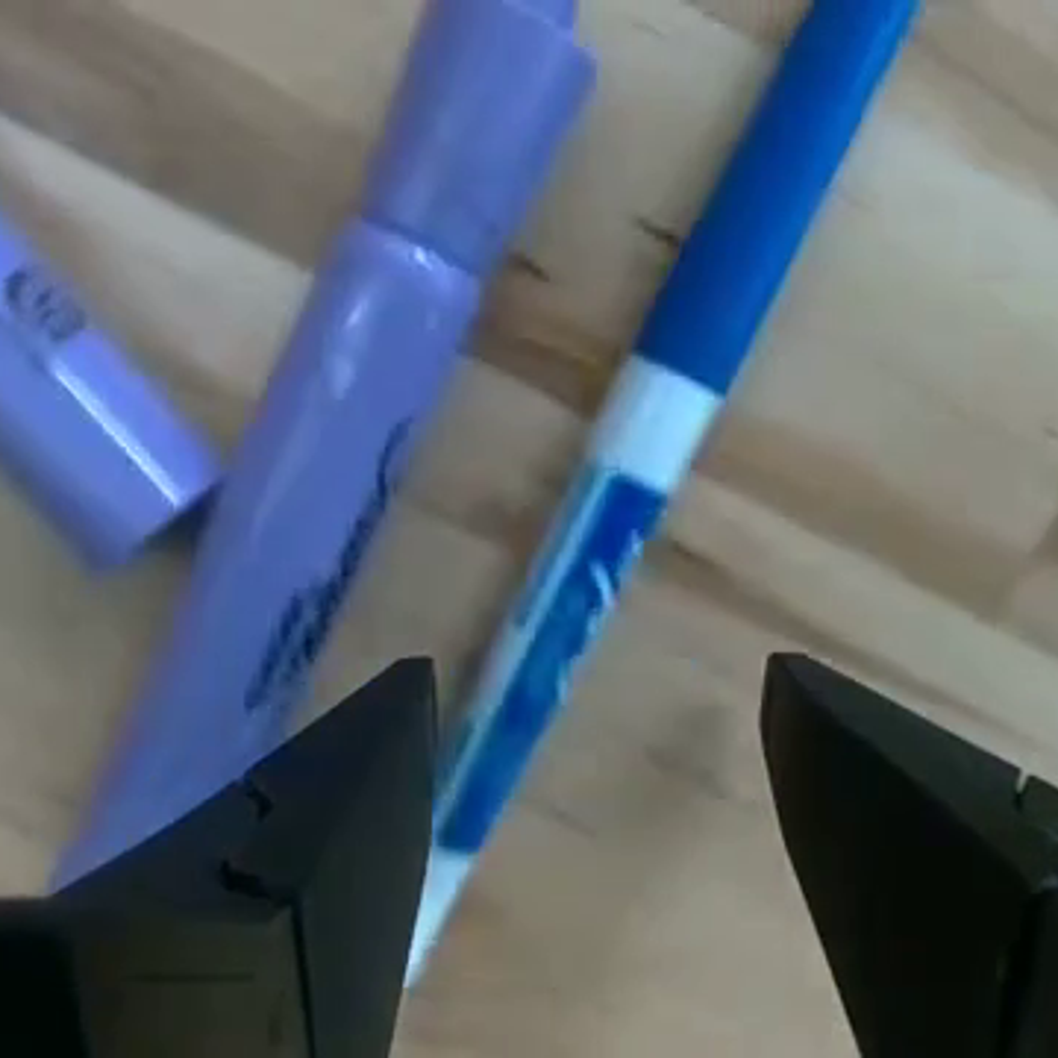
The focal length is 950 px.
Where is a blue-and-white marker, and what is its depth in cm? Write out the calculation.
Location: (739, 265)
Edges: (583, 451), (670, 494)
Size in pixels = √((670 − 583)² + (494 − 451)²) = 97 px
Real size ≈ 1.1 cm
Distance from the camera = focal length × real size / size in pixels = 950 × 1.1 / 97 = 10.8 cm
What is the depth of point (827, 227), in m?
0.11
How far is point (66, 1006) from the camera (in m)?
0.04
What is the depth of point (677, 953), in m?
0.13
